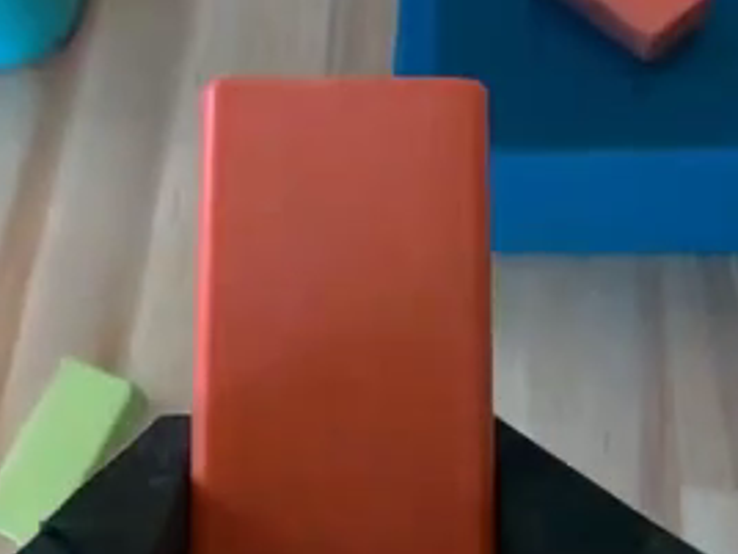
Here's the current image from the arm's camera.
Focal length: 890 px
The estimated distance from the orange bar near [345, 367] to the spot at [568, 205] is 20 centimetres.
Of the spot at [70, 406] and the orange bar near [345, 367], the one nearer the lens is the orange bar near [345, 367].
Relative to the camera, the spot at [598, 423] sits at a depth of 28 centimetres.
Depth comparison of the spot at [568, 205] and the spot at [320, 489]: the farther is the spot at [568, 205].
The spot at [430, 265] and the spot at [70, 406] are 22 centimetres apart.
From the lens, the spot at [307, 296] is about 9 centimetres away.
The spot at [430, 265] appears at a camera distance of 9 centimetres.
